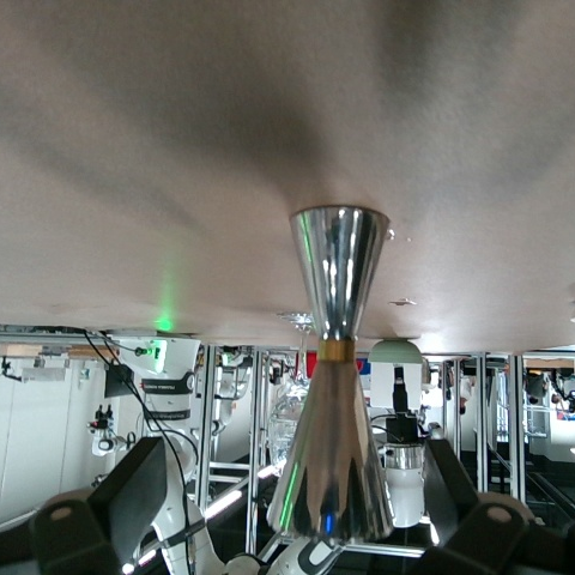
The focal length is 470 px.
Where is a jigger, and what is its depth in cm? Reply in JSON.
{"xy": [336, 373], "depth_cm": 17.6}
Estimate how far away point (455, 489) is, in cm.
11.9
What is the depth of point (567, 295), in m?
0.37
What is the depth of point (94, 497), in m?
0.12
